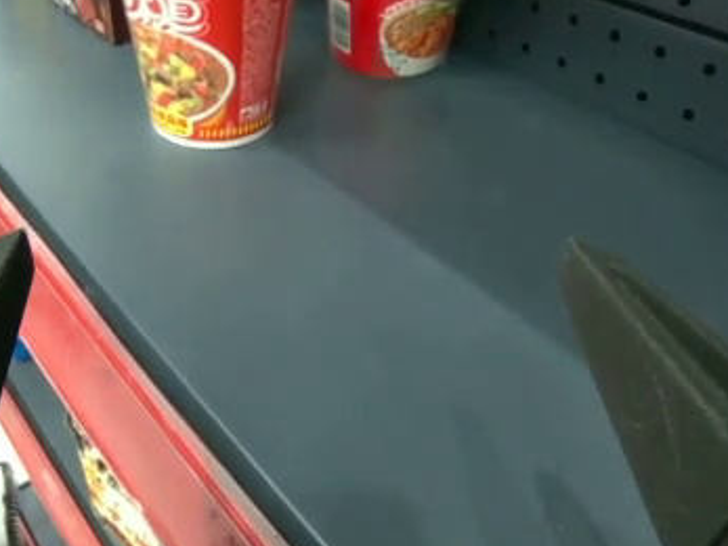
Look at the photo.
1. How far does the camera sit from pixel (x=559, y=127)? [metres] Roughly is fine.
0.40
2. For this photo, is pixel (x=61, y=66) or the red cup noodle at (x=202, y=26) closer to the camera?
red cup noodle at (x=202, y=26)
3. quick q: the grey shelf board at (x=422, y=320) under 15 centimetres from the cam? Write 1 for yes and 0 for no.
0
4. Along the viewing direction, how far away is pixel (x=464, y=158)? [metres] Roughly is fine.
0.37
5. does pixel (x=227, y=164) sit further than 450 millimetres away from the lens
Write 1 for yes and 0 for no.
0
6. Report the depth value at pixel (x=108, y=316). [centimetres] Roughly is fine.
28
